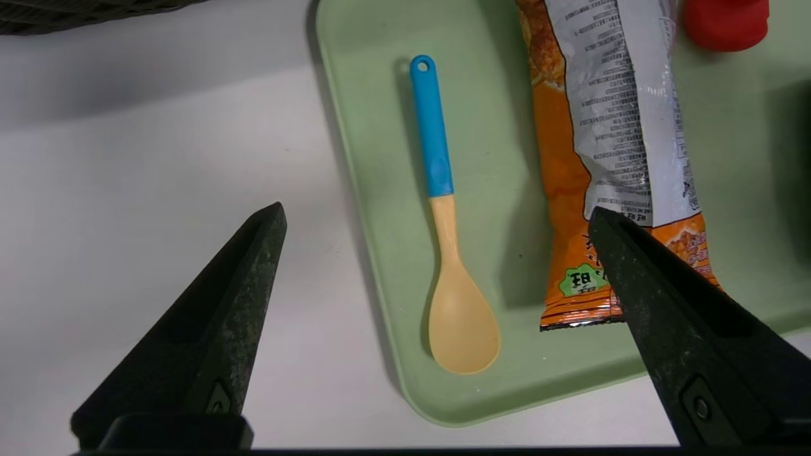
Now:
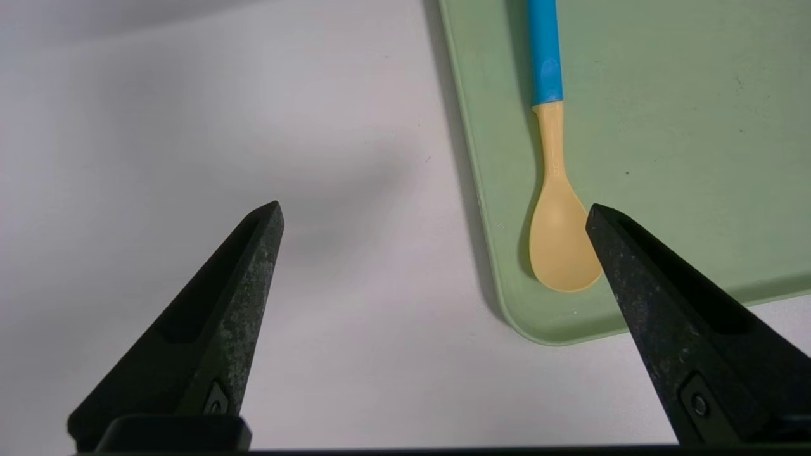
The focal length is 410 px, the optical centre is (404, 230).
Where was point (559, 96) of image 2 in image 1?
[450, 190]
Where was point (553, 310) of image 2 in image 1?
[453, 389]
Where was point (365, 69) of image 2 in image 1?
[269, 162]
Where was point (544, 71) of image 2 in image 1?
[434, 170]
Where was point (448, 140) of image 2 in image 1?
[350, 229]
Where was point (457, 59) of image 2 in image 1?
[357, 154]
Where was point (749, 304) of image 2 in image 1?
[631, 378]
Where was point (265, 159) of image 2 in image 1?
[170, 248]
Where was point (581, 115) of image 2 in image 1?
[475, 206]
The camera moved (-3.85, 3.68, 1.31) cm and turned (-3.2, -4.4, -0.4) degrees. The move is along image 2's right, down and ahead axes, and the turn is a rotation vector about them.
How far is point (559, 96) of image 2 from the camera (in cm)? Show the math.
Match in image 1: (450, 190)
Lens distortion: small
Corrected for the turn = (450, 190) rotated by (3.2, 4.4, 0.4) degrees = (483, 167)
Parallax in x = 483 − 559 = -76 px
Pixels from centre = 483 − 404 = 79 px
Depth = (focal length × move right − pixels from centre × move ahead) ÷ parallax = (410 × (-3.85) − 79 × 1.31) ÷ (-76) = (-1578.5 − 103.49) ÷ (-76) = -1681.99 ÷ (-76) = 22.1 cm
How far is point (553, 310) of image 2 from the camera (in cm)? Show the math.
Match in image 1: (453, 389)
Lens distortion: small
Corrected for the turn = (453, 389) rotated by (3.2, 4.4, 0.4) degrees = (483, 365)
Parallax in x = 483 − 553 = -70 px
Pixels from centre = 483 − 404 = 79 px
Depth = (focal length × move right − pixels from centre × move ahead) ÷ parallax = (410 × (-3.85) − 79 × 1.31) ÷ (-70) = (-1578.5 − 103.49) ÷ (-70) = -1681.99 ÷ (-70) = 24.0 cm
